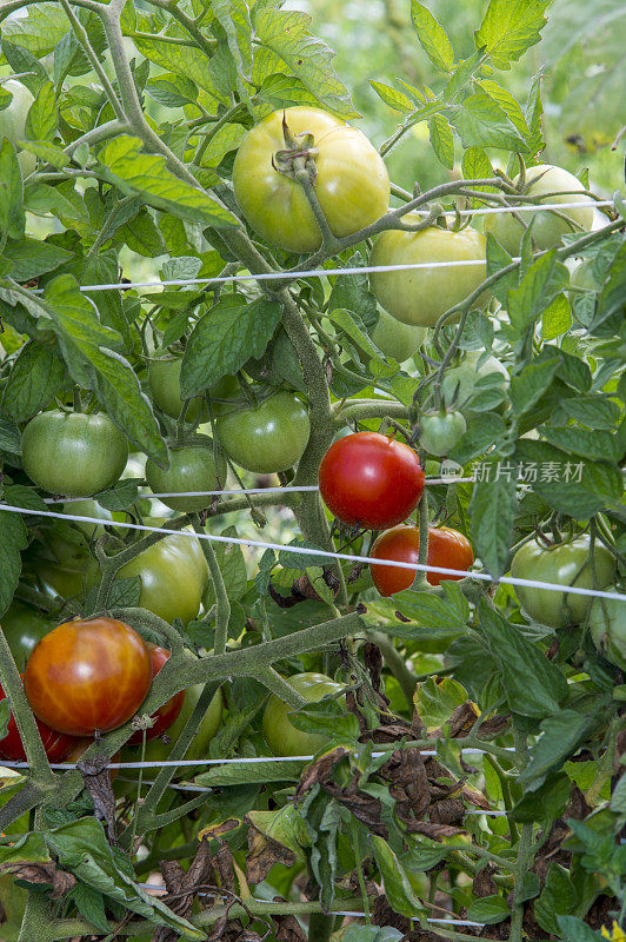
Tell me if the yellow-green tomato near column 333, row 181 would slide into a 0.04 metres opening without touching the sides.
No.
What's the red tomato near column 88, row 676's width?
Roughly 0.066 metres.
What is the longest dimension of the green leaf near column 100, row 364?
Roughly 0.110 metres.
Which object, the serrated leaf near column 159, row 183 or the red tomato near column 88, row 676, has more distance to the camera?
the red tomato
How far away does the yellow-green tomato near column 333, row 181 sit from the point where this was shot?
The yellow-green tomato near column 333, row 181 sits about 0.688 metres away.
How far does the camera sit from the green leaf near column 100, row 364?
Close to 0.708 metres.
